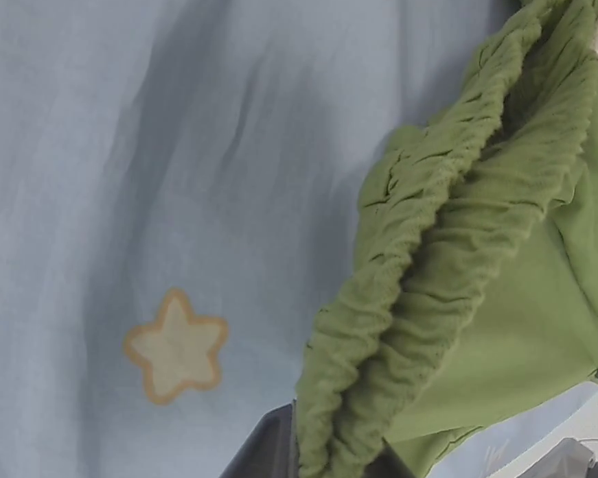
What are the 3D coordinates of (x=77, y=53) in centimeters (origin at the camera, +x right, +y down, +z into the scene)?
(-6.3, -5.2, 8.4)

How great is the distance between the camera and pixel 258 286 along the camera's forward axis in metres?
0.125

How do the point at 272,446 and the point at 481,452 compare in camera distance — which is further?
the point at 481,452

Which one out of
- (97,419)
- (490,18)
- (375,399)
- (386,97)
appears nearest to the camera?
(375,399)

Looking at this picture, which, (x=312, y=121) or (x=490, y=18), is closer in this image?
(x=312, y=121)

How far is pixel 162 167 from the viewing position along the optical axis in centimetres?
10.3

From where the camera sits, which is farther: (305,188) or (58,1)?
(305,188)

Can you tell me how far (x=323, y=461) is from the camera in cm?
6.7

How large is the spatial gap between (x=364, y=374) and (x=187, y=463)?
86mm

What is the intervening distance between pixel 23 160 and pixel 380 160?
127mm

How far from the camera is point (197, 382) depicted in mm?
116

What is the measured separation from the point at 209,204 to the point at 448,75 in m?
0.147

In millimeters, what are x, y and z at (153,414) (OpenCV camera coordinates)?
(-49, 58, 107)

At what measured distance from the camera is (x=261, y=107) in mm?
118

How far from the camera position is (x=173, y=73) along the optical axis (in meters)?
0.100

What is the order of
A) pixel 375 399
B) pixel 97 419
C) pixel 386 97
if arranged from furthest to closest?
pixel 386 97 > pixel 97 419 > pixel 375 399

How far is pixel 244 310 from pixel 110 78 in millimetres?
86

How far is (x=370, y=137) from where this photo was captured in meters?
0.146

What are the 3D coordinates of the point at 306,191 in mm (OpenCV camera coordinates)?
(3, -18, 132)

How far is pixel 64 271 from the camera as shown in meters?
0.090

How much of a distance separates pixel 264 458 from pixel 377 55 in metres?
0.153

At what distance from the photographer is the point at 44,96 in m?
0.082

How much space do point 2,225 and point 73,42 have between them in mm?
54
